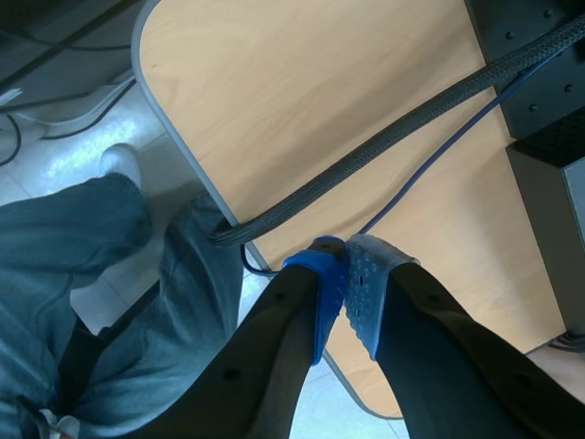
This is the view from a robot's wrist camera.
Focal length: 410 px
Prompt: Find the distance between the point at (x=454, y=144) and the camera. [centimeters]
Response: 34.2 centimeters

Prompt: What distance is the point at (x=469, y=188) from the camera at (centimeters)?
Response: 35.5 centimeters

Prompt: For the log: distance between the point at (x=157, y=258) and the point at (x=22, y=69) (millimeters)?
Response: 660 millimeters

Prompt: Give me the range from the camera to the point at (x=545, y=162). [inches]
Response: 11.5 inches

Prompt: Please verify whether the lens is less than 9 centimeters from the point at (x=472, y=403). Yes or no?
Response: yes

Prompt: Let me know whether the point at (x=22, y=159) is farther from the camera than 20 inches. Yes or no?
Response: yes

